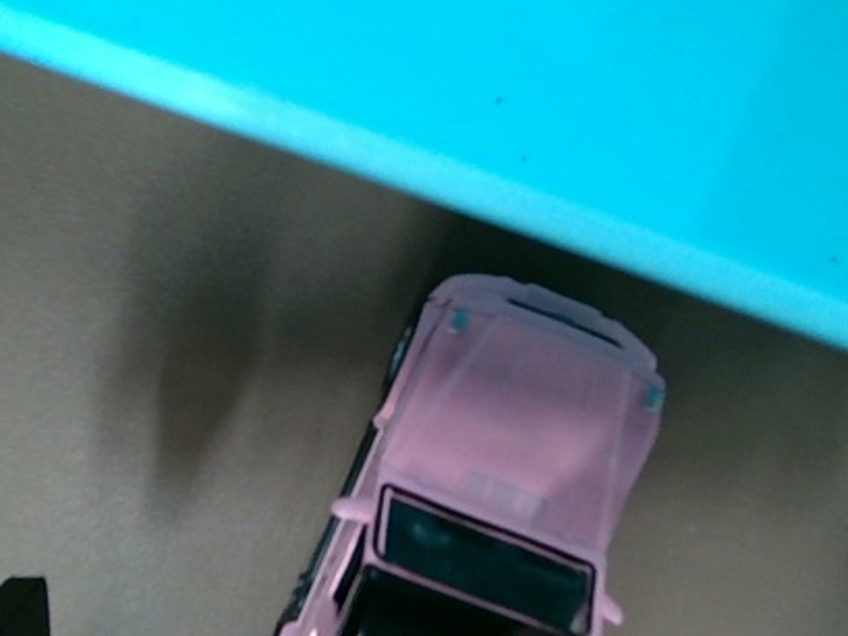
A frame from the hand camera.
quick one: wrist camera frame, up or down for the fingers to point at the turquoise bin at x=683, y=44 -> Up.
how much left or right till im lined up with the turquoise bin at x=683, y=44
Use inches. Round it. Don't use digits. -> Right by three inches.
